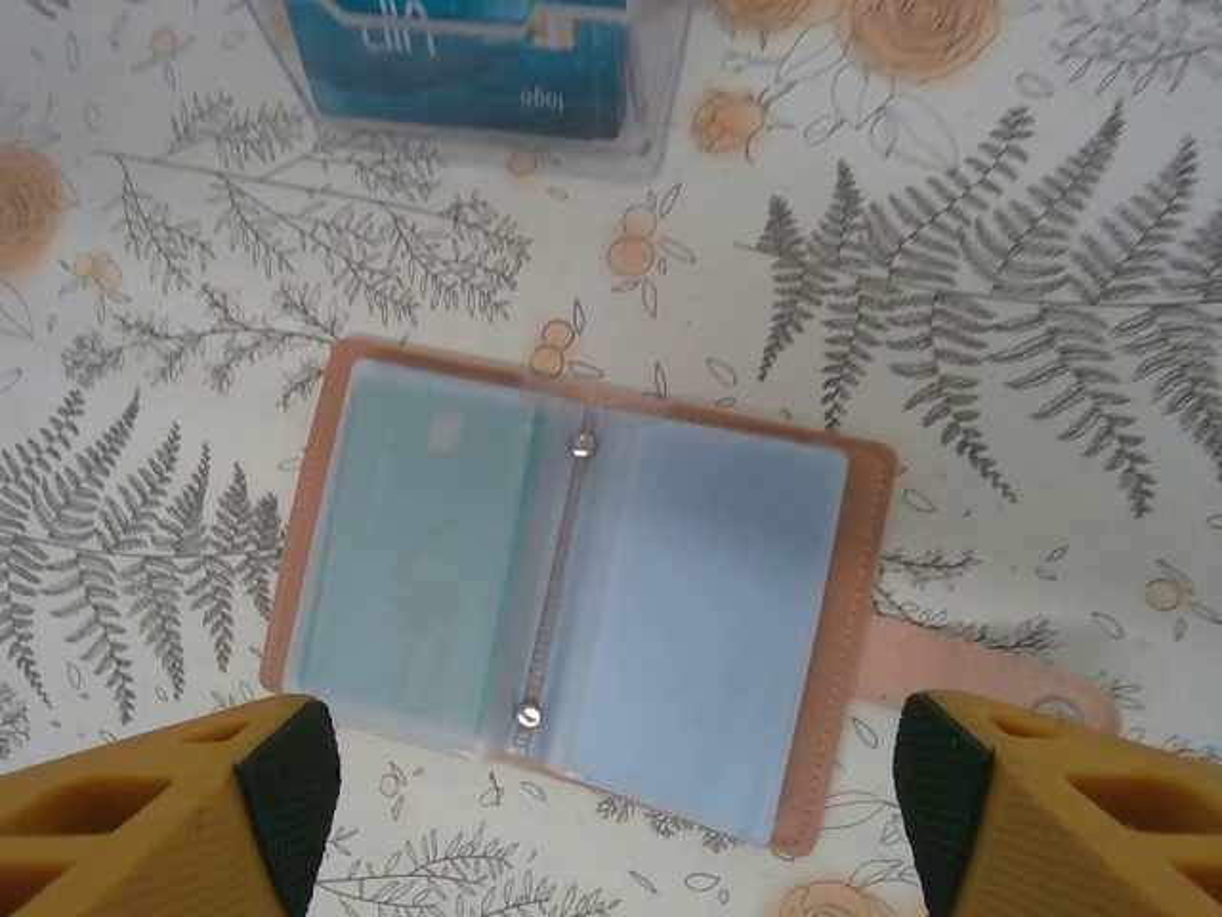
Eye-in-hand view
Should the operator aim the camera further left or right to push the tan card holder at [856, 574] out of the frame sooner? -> left
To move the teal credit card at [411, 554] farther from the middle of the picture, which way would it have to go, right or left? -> left
